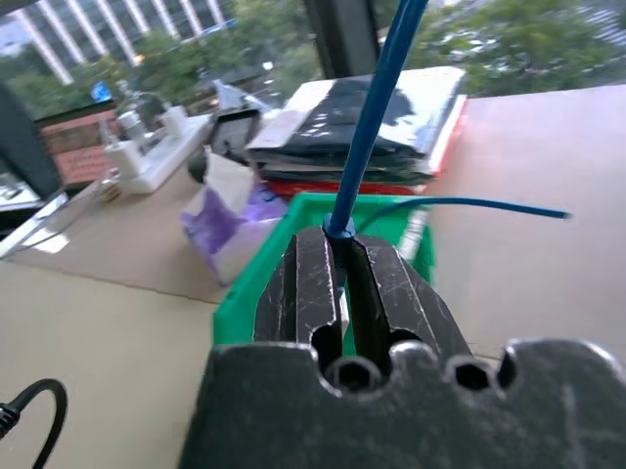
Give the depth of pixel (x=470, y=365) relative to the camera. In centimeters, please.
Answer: 6.4 cm
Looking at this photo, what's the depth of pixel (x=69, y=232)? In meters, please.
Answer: 0.698 m
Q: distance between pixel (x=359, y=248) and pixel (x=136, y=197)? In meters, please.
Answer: 0.712 m
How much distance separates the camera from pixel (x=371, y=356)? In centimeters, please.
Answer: 7.2 cm
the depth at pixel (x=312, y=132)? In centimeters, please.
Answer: 47.1 cm
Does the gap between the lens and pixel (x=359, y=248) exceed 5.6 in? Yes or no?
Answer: no
